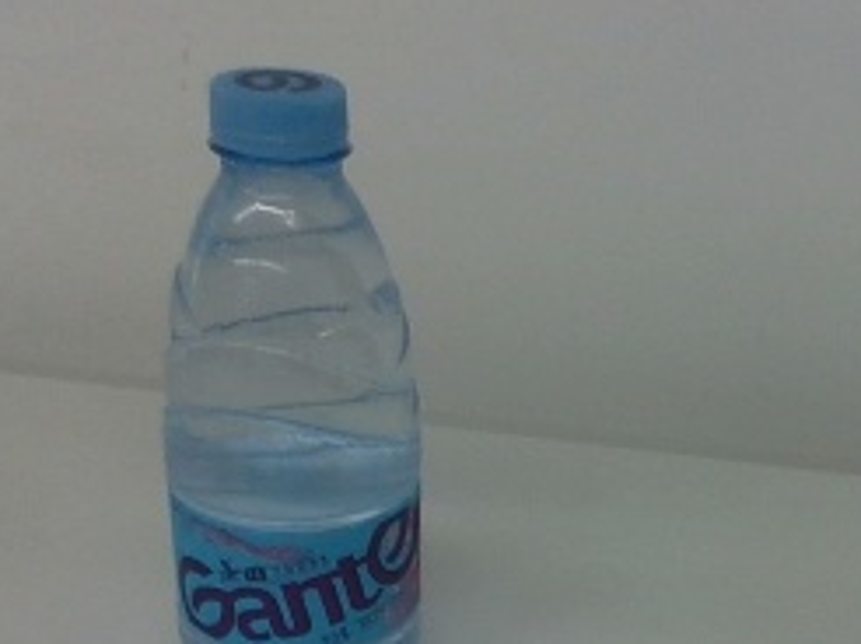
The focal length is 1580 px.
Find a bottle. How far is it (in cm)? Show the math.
Position in the image: (295, 456)
Edge pixels: (169, 392), (414, 392)
Size in pixels = 414 - 169 = 245 px
Actual size ~ 6.0 cm
Depth = focal length * actual size / size in pixels = 1580 * 6.0 / 245 = 38.7 cm
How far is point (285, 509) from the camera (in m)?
0.39
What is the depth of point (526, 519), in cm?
55.3
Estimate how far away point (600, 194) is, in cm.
61.0
